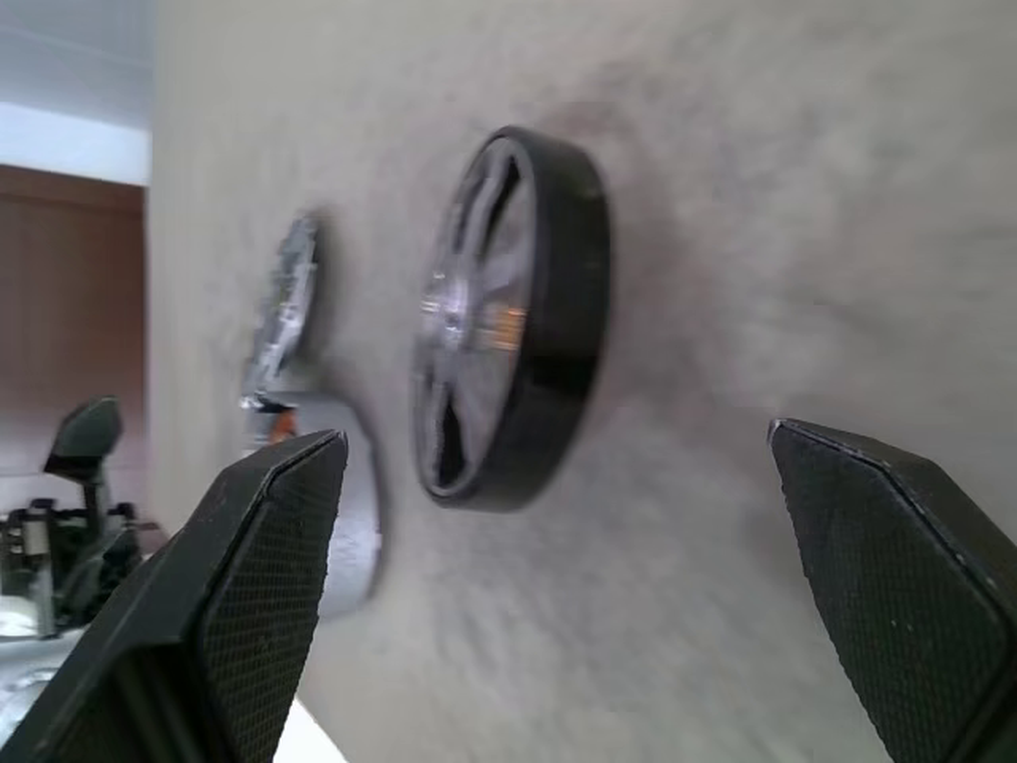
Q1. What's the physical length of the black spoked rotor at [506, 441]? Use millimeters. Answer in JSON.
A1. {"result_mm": 85}

